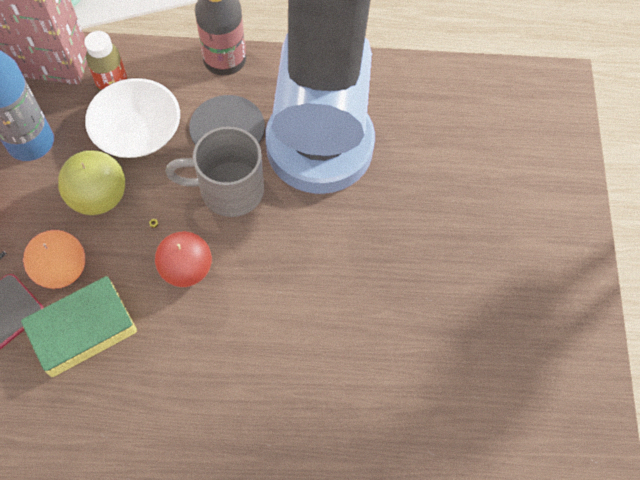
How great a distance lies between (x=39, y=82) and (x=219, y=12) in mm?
274

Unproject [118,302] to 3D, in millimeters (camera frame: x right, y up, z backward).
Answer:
(-227, -70, -864)

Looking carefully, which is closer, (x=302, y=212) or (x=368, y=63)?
(x=368, y=63)

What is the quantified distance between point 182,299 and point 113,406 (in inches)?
5.60

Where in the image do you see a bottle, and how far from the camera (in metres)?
(104, 60), 0.953 metres

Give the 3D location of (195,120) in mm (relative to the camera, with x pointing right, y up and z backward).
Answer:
(-162, 156, -999)

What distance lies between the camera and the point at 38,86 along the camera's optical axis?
3.347ft

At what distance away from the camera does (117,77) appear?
98.5 cm

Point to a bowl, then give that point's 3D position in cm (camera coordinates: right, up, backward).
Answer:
(132, 118), at (-24.4, 15.8, -99.8)

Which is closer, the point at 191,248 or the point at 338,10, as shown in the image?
the point at 338,10

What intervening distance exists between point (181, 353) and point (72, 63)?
40.9cm

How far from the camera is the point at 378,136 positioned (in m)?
1.001

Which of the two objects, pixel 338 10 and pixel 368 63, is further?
pixel 368 63

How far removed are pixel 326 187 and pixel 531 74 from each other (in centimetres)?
34.1

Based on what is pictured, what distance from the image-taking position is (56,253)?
0.854 m

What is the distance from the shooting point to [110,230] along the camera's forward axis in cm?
93.4

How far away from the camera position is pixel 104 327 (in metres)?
0.851

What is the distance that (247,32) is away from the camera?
220.9cm

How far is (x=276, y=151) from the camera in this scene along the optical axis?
94.6cm
